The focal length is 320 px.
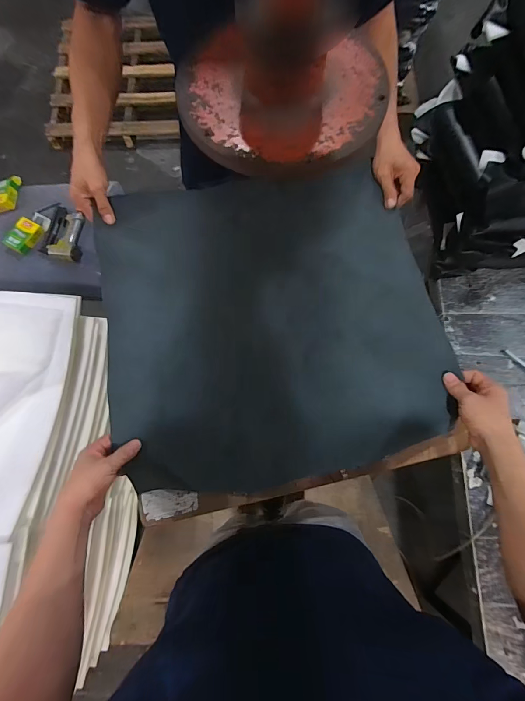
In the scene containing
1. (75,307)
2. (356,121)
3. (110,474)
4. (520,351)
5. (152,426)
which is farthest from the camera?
(520,351)

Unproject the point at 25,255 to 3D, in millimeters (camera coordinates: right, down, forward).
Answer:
(-792, -314, 1065)

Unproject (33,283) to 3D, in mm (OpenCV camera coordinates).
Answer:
(-787, -225, 1089)

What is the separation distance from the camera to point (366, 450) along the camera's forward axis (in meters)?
0.58

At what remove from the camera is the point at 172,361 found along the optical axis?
570 mm

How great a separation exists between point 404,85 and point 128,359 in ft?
7.95

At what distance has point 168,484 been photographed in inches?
21.06

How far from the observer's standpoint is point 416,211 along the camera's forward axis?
111.0cm

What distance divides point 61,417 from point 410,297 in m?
0.87

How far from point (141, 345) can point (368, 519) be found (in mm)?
1151

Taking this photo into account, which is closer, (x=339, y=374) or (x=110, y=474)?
(x=110, y=474)

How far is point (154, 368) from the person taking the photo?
56.8 centimetres

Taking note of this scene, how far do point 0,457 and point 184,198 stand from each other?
752 mm

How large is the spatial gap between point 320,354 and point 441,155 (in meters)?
0.82

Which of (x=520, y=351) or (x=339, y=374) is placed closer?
(x=339, y=374)

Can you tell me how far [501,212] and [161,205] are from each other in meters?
0.79

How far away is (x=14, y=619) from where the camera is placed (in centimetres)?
33.2

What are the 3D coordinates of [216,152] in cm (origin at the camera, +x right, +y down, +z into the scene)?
(-3.1, -13.2, 22.1)

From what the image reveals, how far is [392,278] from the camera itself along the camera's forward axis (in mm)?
622

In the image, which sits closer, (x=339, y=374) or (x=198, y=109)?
(x=198, y=109)

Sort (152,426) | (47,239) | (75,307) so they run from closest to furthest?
(152,426)
(75,307)
(47,239)

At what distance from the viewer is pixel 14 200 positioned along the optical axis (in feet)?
3.73

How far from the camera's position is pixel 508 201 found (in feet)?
2.52
